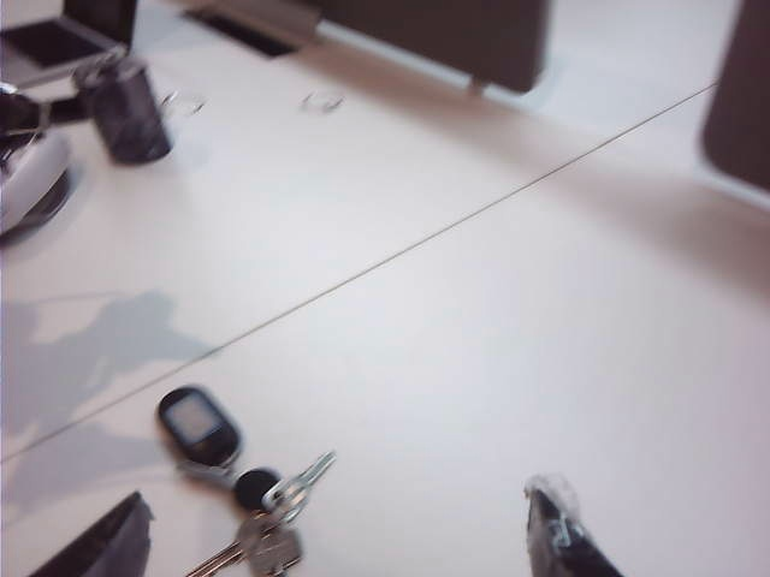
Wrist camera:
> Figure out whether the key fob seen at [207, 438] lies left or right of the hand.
Left.
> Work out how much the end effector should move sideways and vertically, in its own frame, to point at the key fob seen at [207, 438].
10.8 centimeters left, then 17.4 centimeters down.
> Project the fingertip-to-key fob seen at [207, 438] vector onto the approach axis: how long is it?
17.4 centimeters.
